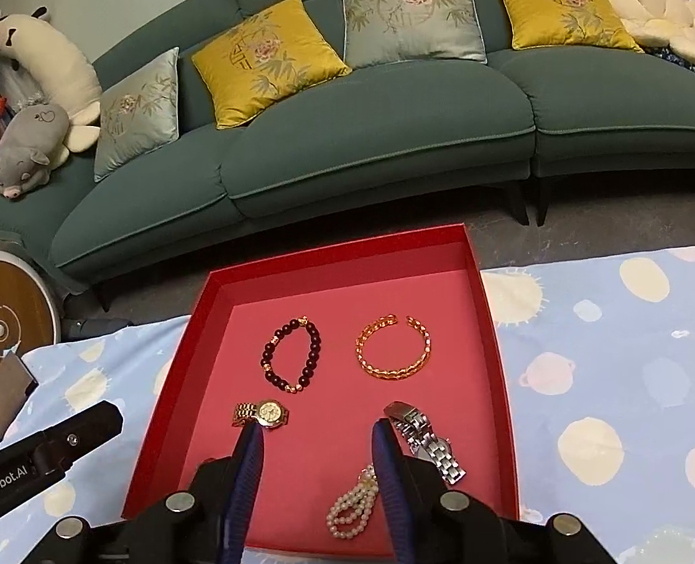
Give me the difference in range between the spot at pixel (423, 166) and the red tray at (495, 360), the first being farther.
555 mm
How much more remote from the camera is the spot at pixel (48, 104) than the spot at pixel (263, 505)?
805 mm
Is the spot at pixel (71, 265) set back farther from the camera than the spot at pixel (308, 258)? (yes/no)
yes
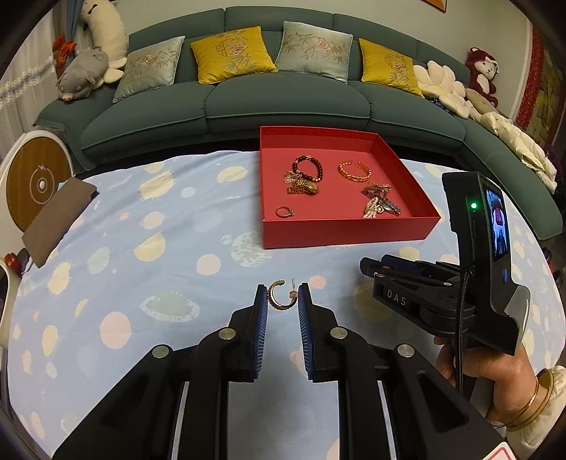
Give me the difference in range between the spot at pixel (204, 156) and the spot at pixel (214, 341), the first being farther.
303 mm
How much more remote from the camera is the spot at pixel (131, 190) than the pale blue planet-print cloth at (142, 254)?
72 mm
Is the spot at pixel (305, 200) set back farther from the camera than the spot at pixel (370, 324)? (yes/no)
yes
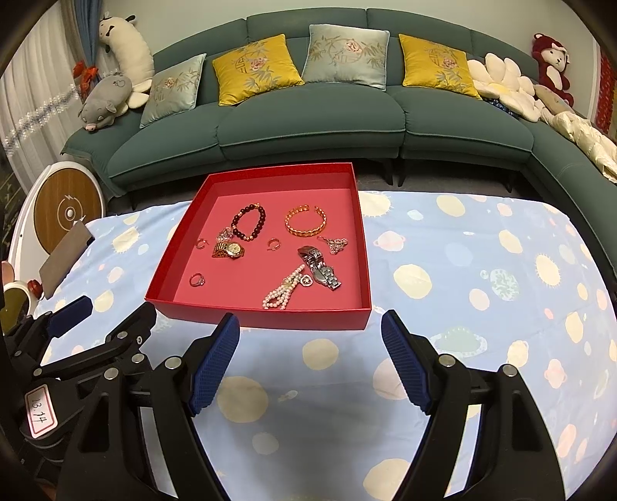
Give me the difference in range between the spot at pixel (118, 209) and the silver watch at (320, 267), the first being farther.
888 mm
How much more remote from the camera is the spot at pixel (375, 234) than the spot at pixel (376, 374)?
111 mm
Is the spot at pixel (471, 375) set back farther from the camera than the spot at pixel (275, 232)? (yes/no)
no
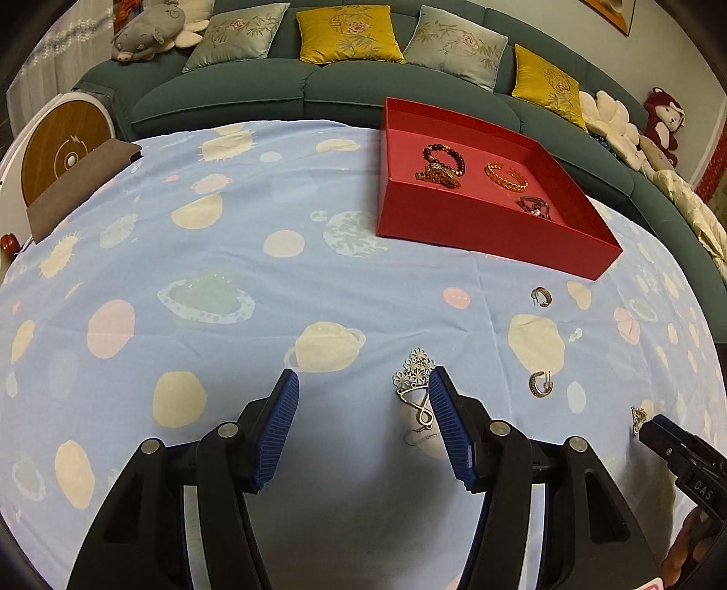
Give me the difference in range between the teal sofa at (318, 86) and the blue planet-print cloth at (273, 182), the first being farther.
415 mm
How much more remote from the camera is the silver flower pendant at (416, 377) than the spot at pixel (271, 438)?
69 mm
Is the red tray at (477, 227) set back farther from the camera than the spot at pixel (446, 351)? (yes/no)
yes
